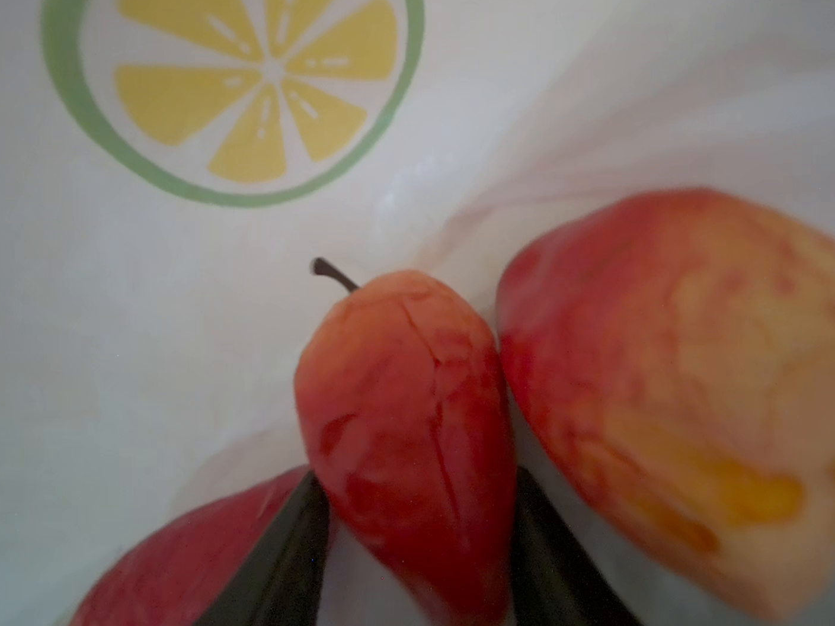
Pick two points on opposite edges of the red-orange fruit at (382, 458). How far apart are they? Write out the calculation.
True size ≈ 4.3 cm
Opposite edges: (311, 469), (513, 440)
Size in the image = sqrt((513 - 311)^2 + (469 - 440)^2) = 204 px
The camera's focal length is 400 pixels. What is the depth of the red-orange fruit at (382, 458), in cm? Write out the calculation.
Distance = focal length * true size / size in the image = 400 * 4.3 / 204 = 8.4 cm
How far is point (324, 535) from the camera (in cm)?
9.1
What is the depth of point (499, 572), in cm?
7.9
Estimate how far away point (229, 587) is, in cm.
6.1
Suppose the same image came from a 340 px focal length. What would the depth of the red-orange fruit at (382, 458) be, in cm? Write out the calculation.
Distance = focal length * true size / size in the image = 340 * 4.3 / 204 = 7.2 cm
